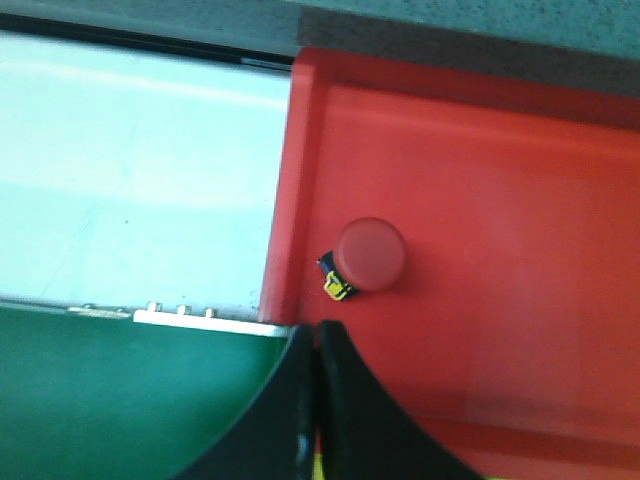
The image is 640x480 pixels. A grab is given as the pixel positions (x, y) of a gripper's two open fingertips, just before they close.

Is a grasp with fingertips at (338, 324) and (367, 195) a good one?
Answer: Yes

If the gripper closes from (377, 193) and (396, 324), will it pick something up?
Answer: Yes

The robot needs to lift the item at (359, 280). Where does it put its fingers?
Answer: [[327, 220], [397, 301]]

